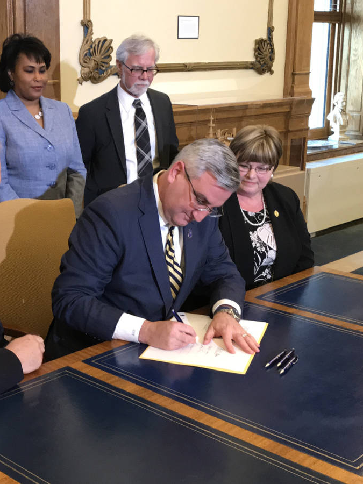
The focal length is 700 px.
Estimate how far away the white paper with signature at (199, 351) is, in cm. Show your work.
Endpoints: (143, 350), (250, 363)
True size ≈ 28.2 cm
Size in pixels = √((250 - 143)² + (363 - 350)²) = 108 px
Distance from the camera = focal length · true size / size in pixels = 700 · 28.2 / 108 = 182.8 cm
